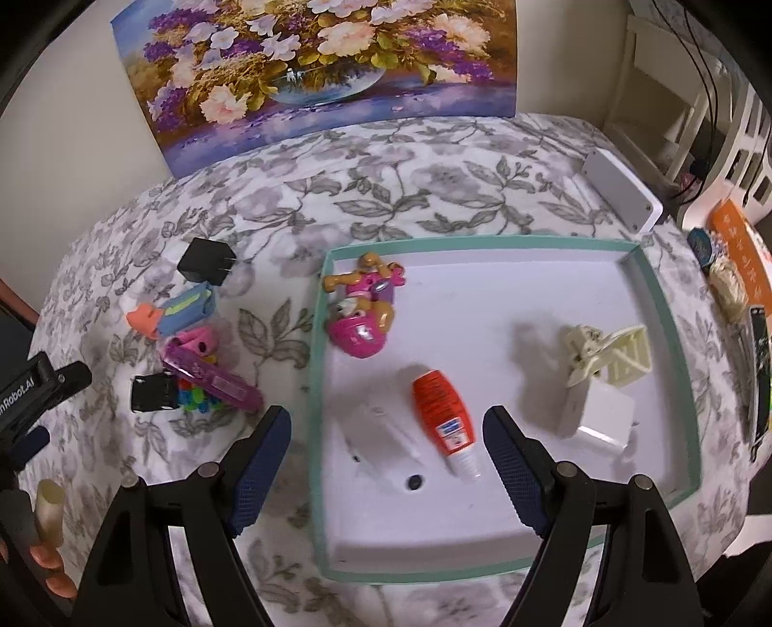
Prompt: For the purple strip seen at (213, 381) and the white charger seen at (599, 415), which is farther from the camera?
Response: purple strip

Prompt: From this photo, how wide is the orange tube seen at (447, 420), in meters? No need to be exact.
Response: 0.03

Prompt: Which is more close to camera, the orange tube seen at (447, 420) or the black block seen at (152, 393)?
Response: orange tube

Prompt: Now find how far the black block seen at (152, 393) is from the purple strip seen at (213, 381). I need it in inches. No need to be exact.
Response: 3

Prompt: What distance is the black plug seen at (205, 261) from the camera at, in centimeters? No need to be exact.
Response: 24

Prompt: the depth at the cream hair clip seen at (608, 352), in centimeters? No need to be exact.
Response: 13

